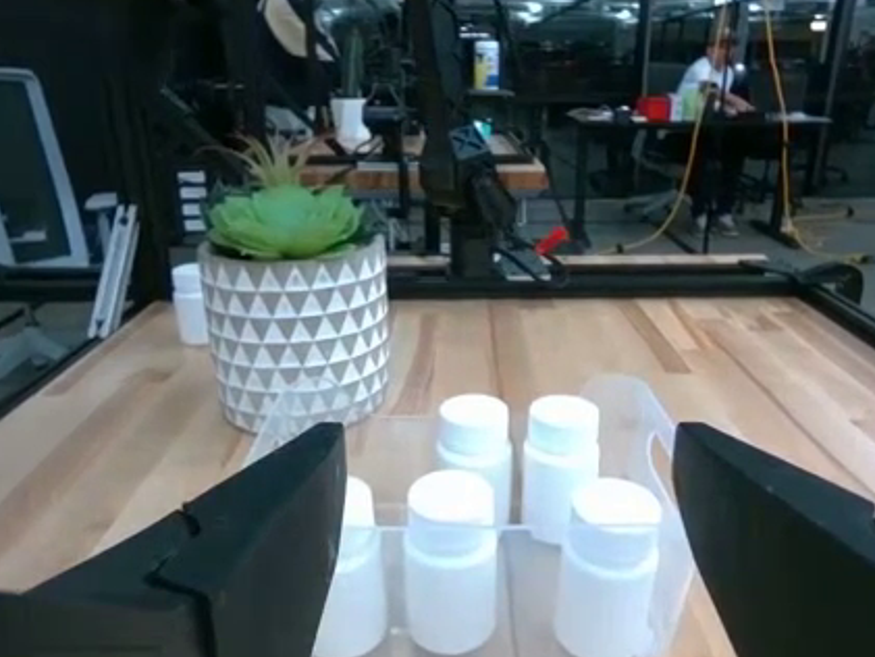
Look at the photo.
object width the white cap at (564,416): 3.3 cm
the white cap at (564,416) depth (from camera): 33.0 cm
